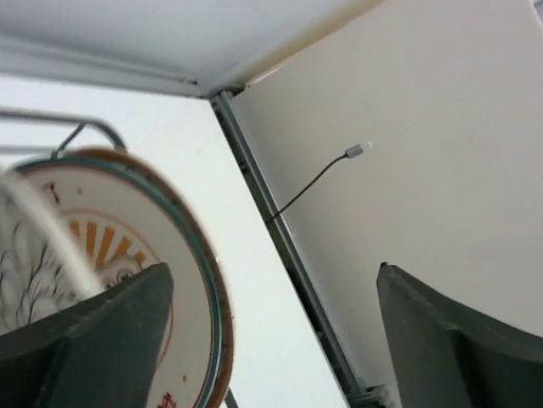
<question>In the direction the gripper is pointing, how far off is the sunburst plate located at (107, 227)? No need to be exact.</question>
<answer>8 centimetres from the fingertips.</answer>
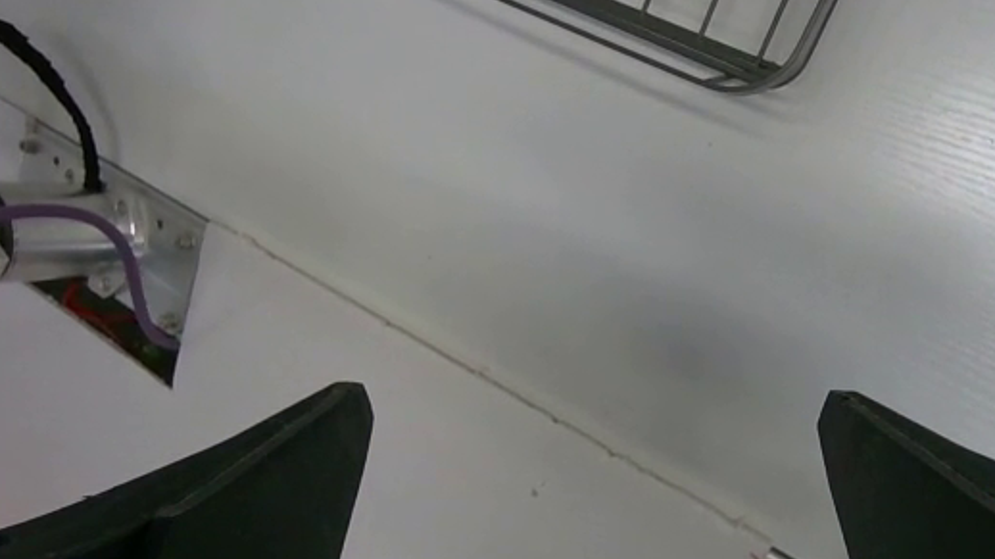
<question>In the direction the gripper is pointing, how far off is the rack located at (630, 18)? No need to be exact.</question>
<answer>26 centimetres from the fingertips.</answer>
